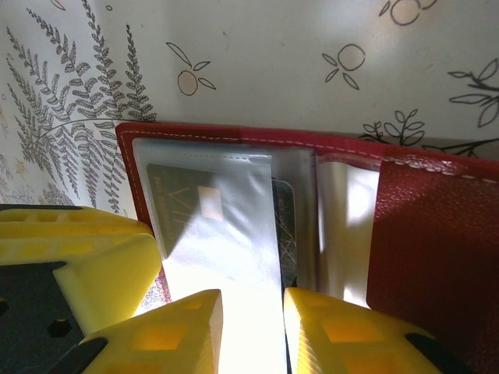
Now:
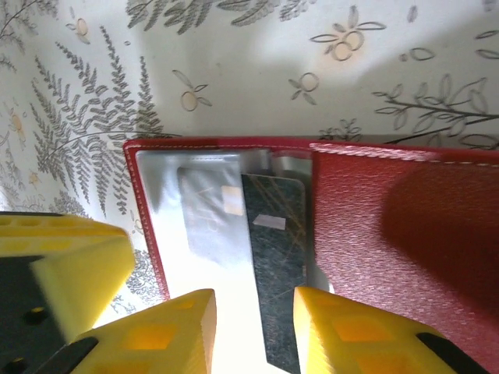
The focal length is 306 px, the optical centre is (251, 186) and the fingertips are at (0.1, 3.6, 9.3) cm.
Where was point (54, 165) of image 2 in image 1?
[39, 155]
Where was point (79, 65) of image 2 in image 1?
[56, 37]
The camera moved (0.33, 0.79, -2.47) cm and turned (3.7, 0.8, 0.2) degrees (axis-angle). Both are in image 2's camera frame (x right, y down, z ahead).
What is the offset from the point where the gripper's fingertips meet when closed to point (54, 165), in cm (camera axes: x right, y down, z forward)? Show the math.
Same point in image 1: (39, 155)
Lens distortion: small
Corrected for the turn = (39, 155) rotated by (-3.7, -0.8, -0.2) degrees = (33, 175)
Parallax in x = 33 - 54 = -21 px
Pixels from centre = 33 - 251 = -218 px
Depth = (focal length × move right - pixels from centre × move ahead) / parallax = (306 × 0.33 - (-218) × (-2.47)) / (-21) = (100.98 - 538.46) / (-21) = -437.48 / (-21) = 20.8 cm
Right of the camera ≈ -13.6 cm
Down from the camera ≈ -1.5 cm
Offset = (right, down, depth) - fingertips = (-13.6, -1.5, 20.8) - (0.1, 3.6, 9.3) = (-13.7, -5.1, 11.5) cm
Between the fingers? no
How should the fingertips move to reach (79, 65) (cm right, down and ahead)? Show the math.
Same point in image 1: (56, 37)
Lens distortion: small
Corrected for the turn = (56, 37) rotated by (-3.7, -0.8, -0.2) degrees = (55, 60)
Parallax in x = 55 - 79 = -24 px
Pixels from centre = 55 - 251 = -196 px
Depth = (focal length × move right - pixels from centre × move ahead) / parallax = (306 × 0.33 - (-196) × (-2.47)) / (-24) = (100.98 - 484.12) / (-24) = -383.14 / (-24) = 16.0 cm
Right of the camera ≈ -9.1 cm
Down from the camera ≈ -6.5 cm
Offset = (right, down, depth) - fingertips = (-9.1, -6.5, 16.0) - (0.1, 3.6, 9.3) = (-9.2, -10.1, 6.7) cm
Between the fingers? no
